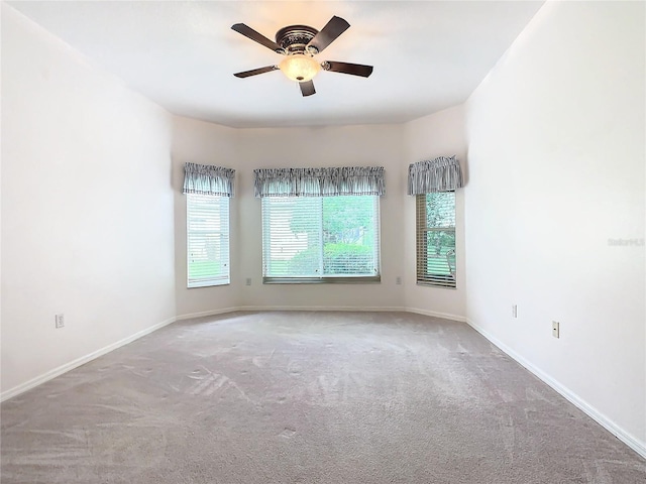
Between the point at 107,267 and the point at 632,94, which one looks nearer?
the point at 632,94

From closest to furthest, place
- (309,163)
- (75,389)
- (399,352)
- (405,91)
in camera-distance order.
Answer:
1. (75,389)
2. (399,352)
3. (405,91)
4. (309,163)

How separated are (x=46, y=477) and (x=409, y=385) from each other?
2.17 meters

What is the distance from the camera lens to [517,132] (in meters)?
3.23

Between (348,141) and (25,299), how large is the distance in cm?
422

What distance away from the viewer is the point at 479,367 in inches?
123

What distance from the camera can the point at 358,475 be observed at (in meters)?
1.76

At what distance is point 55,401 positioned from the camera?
2580 mm

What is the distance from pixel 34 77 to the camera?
2.90m

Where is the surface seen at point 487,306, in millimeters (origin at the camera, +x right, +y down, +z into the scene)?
(1763, 689, 4074)

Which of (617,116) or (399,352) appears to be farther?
(399,352)

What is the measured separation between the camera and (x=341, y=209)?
561 centimetres

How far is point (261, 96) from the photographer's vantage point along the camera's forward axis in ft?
14.3

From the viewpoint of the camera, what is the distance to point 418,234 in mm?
5316

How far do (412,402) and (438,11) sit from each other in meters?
2.76

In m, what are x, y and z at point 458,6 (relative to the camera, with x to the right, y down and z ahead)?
(0.96, -1.67, 2.69)

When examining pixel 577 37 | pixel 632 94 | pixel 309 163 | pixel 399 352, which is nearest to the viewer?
pixel 632 94

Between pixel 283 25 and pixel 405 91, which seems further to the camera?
pixel 405 91

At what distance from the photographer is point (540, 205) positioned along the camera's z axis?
286 cm

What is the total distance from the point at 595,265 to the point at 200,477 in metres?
2.43

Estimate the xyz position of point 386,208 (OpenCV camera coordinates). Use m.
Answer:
(0.92, -0.49, 5.51)

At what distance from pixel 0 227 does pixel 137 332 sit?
196cm

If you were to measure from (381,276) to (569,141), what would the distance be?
337 cm
